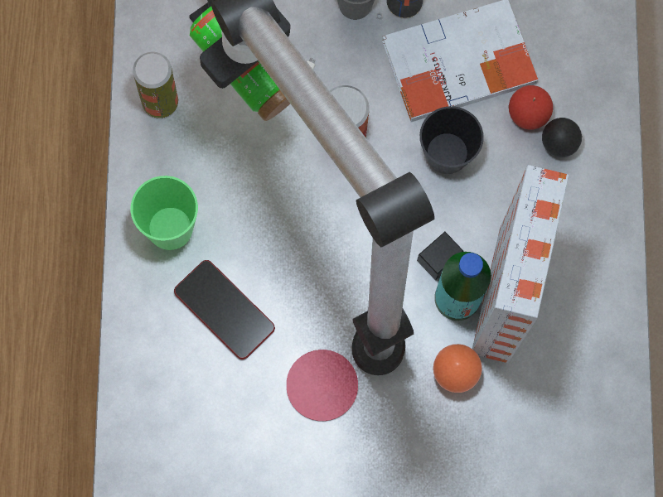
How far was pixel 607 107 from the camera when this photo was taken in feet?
7.879

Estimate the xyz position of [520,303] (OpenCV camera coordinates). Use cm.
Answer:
(23.0, 6.7, 201.7)

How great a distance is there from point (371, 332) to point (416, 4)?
0.536 metres

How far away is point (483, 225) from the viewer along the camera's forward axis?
2354mm

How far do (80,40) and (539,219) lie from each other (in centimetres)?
149.7

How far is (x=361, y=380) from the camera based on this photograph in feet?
7.531

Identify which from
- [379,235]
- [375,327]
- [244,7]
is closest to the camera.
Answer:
[379,235]

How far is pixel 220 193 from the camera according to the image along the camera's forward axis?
2.360m

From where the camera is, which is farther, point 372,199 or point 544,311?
point 544,311

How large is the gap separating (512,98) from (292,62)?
628mm

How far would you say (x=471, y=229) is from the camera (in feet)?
7.717

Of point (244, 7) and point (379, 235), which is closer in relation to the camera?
point (379, 235)

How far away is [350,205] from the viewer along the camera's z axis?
235.8 centimetres

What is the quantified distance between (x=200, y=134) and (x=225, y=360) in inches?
13.09

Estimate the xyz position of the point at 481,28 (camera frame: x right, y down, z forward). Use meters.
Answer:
(0.218, -0.320, 2.410)

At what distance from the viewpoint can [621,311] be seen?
2.326 m

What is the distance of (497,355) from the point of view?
227.4cm

